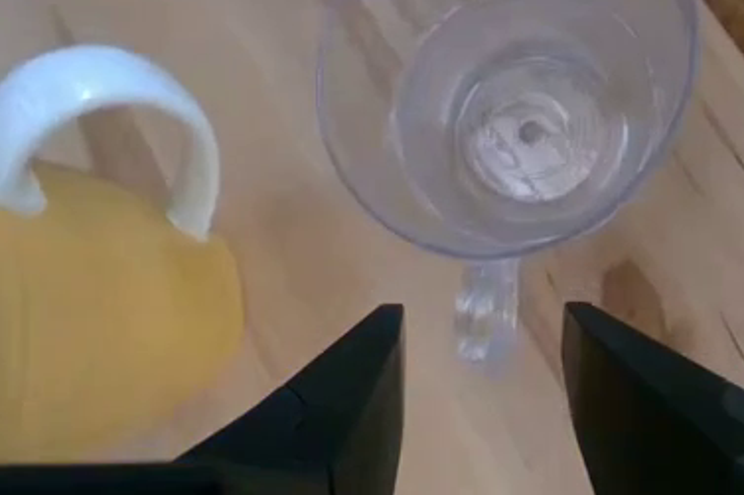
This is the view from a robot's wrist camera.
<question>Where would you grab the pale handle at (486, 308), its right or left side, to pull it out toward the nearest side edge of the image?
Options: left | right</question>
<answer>right</answer>
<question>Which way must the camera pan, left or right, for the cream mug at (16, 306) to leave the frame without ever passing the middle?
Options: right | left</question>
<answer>right</answer>
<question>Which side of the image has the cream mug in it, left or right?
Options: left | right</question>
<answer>left</answer>
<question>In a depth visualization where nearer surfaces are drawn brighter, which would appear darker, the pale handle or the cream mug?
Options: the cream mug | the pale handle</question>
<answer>the pale handle</answer>
